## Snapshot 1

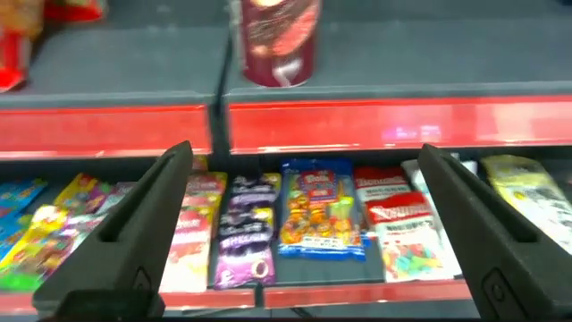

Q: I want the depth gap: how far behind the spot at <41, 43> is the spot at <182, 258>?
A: 24.0 cm
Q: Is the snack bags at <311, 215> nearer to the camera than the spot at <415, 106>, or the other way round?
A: the spot at <415, 106>
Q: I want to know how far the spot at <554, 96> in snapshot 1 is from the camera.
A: 22.5 cm
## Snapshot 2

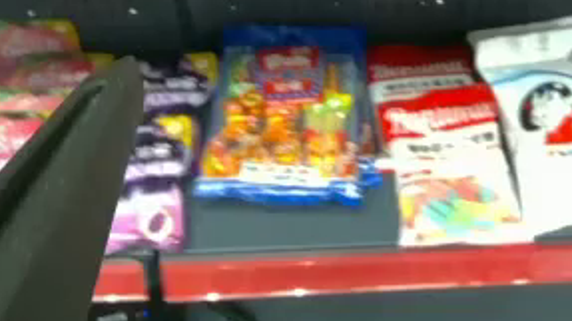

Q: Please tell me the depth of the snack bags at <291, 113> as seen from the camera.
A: 67.2 cm
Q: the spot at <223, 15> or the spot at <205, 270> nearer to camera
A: the spot at <205, 270>
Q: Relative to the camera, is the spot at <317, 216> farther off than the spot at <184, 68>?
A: no
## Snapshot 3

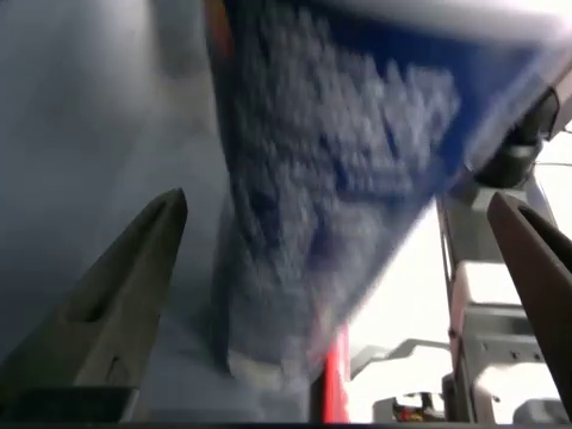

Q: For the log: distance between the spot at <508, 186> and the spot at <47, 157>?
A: 50.7 cm
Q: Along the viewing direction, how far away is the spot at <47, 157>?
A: 25.6 cm
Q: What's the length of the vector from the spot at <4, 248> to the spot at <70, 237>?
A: 3.2 cm
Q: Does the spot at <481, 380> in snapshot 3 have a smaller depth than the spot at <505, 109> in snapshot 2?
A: yes
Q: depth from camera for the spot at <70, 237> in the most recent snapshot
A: 22.7 cm
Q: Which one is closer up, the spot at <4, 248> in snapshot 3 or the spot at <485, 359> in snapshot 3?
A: the spot at <4, 248> in snapshot 3
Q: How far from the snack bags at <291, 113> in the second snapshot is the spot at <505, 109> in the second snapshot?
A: 21.6 cm
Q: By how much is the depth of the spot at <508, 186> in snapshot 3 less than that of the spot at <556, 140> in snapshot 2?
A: 11.7 cm
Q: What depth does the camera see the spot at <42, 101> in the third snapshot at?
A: 28.6 cm
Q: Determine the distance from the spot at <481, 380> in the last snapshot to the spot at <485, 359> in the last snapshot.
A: 2.5 cm
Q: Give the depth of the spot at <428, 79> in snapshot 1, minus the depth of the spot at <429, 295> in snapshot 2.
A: -74.6 cm
